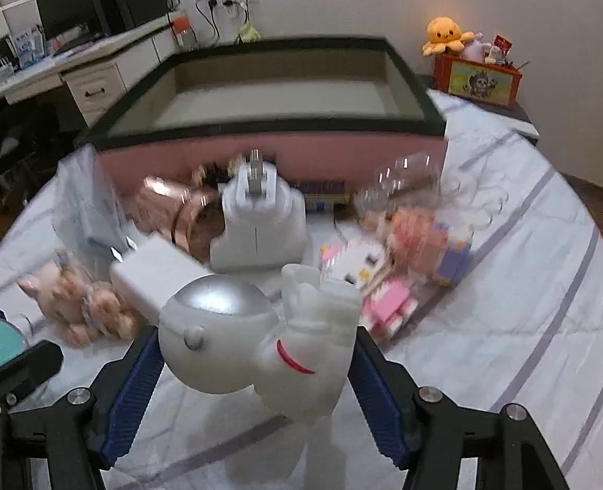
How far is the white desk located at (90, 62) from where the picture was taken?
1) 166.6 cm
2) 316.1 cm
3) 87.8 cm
3
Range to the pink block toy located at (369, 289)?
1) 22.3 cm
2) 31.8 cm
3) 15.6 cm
3
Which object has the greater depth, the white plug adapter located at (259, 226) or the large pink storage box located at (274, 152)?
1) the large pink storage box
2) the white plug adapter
1
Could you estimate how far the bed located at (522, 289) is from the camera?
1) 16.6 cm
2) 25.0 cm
1
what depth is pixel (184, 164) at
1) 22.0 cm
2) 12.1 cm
1
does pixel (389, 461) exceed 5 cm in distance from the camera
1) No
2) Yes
2
